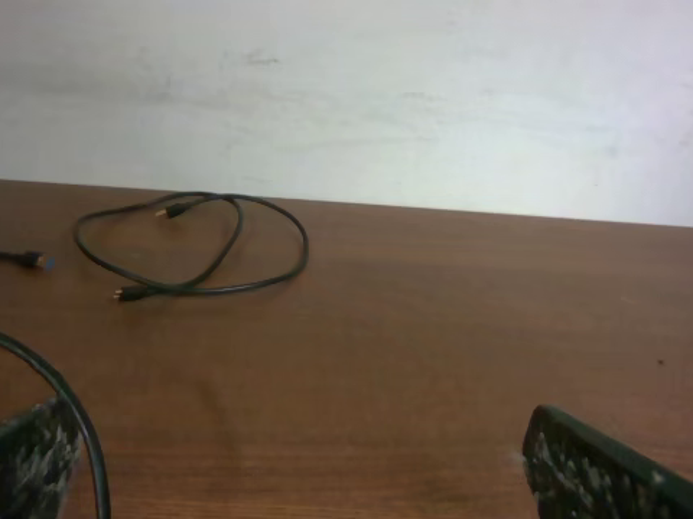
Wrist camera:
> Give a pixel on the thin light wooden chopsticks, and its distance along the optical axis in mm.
No thin light wooden chopsticks in view, so I can't say.
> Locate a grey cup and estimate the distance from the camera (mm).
I can't find the grey cup in this picture.
